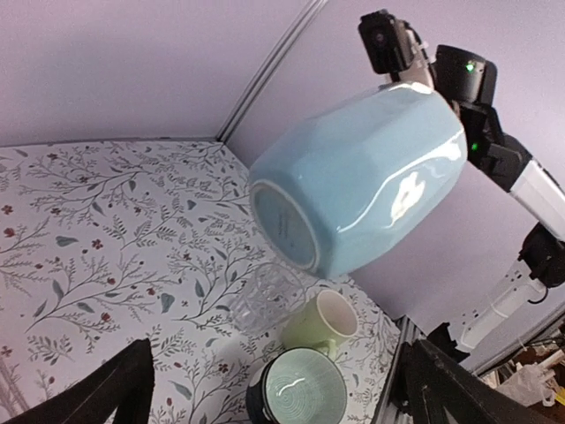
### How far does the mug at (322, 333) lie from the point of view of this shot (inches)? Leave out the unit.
14.7

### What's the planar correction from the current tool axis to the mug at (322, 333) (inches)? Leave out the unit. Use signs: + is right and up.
(2.2, -8.8)

